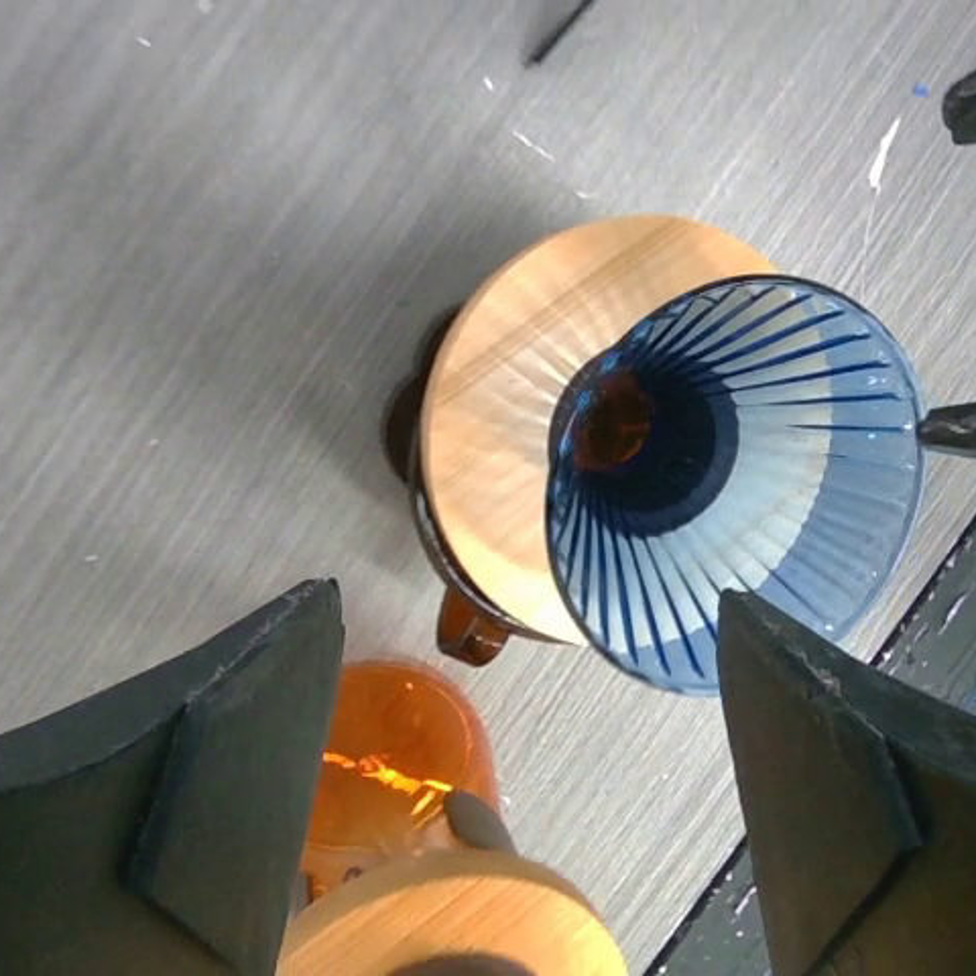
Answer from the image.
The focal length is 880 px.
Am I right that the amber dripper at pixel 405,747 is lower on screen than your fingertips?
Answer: Yes.
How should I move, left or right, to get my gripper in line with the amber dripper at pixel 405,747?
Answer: Left, judging by the image.
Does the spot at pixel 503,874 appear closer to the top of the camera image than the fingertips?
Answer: No.
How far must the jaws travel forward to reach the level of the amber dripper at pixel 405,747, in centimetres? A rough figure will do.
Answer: About 5 cm.
